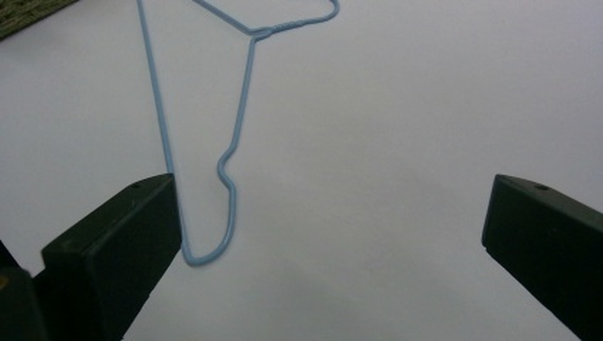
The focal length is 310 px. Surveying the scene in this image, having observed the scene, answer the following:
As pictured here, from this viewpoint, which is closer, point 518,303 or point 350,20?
point 518,303

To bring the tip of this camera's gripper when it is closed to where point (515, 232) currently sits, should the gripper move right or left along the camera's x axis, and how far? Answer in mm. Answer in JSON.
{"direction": "right", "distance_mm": 49}

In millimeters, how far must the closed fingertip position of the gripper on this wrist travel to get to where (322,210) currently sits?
98

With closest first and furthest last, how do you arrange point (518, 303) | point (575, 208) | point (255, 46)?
point (575, 208) → point (518, 303) → point (255, 46)

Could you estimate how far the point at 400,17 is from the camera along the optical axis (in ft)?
1.004

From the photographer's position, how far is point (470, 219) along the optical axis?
19.8 centimetres

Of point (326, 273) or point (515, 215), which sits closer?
point (515, 215)

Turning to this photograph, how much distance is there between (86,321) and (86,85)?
294 mm

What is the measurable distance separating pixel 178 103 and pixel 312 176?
0.137m

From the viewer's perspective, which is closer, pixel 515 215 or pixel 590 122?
pixel 515 215

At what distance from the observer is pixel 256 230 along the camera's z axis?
0.667 feet

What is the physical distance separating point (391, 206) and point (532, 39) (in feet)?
0.722

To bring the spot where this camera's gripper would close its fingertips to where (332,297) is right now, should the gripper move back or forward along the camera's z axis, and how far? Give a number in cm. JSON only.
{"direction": "forward", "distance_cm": 6.7}

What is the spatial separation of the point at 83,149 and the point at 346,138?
209mm

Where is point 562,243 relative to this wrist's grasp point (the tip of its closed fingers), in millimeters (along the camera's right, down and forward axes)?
(51, 10, -42)

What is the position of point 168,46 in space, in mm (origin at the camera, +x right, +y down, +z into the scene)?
(-131, -123, 305)

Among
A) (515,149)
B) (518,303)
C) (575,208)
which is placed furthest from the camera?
(515,149)

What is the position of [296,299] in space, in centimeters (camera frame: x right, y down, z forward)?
(-0.3, 7.6, 18.1)

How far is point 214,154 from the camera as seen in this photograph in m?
0.237

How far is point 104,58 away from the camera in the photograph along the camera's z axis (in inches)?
11.82

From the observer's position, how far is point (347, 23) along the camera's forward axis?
307 mm

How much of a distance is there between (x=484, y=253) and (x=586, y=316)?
0.434 feet

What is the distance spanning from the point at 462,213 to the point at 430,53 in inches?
6.11

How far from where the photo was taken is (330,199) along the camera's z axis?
212 millimetres

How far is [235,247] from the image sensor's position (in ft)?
0.651

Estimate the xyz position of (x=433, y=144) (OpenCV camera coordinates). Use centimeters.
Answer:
(9.8, -1.9, 22.9)

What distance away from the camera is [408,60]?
0.902 feet
